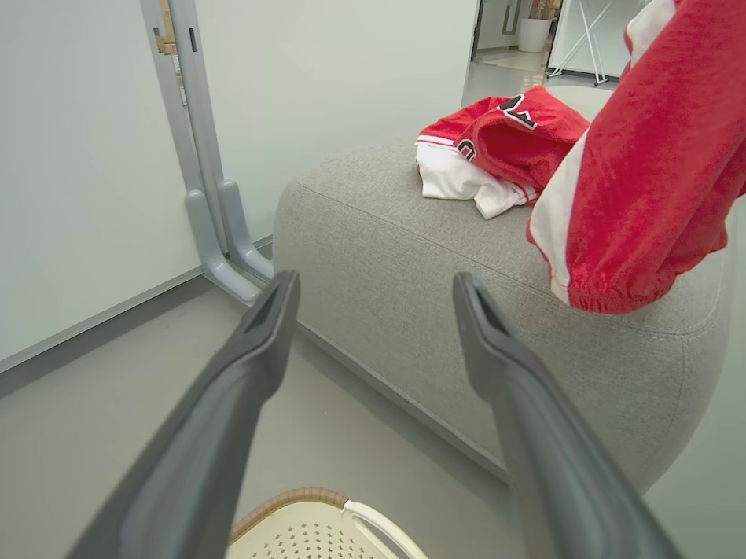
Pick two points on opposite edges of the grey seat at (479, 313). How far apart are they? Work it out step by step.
Actual size: about 51.3 cm
Edge pixels: (274, 244), (711, 392)
Size in pixels = sqrt((711 - 274)^2 + (392 - 244)^2) = 461 px
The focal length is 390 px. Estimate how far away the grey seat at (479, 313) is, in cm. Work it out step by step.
Distance = focal length * actual size / size in pixels = 390 * 51.3 / 461 = 43.4 cm
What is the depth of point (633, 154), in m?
0.200
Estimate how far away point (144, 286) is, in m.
0.698
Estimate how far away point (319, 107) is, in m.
0.857
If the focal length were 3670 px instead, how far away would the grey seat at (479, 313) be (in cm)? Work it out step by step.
Distance = focal length * actual size / size in pixels = 3670 * 51.3 / 461 = 408.4 cm
